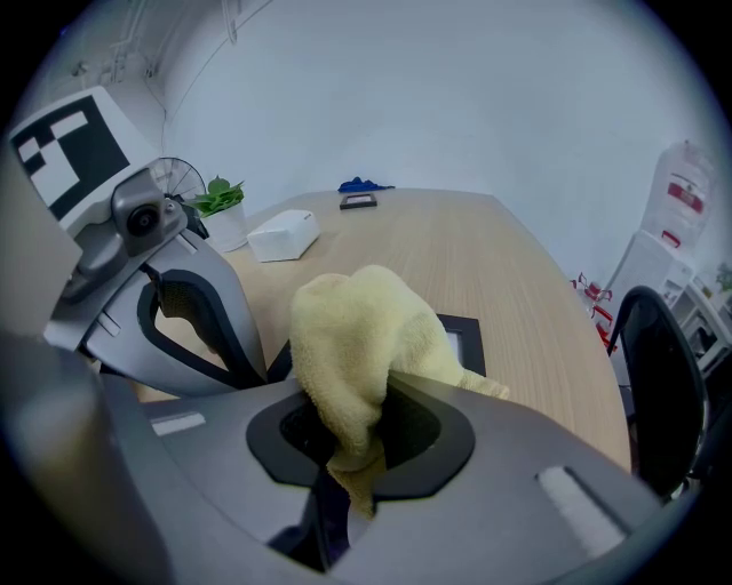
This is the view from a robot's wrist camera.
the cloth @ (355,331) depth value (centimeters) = 7.6
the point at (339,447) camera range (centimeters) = 7.4
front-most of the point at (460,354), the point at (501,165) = point at (460,354)
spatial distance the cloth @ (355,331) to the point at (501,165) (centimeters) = 86.6
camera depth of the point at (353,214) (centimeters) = 45.0
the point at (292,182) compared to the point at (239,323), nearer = point at (239,323)
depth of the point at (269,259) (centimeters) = 27.9
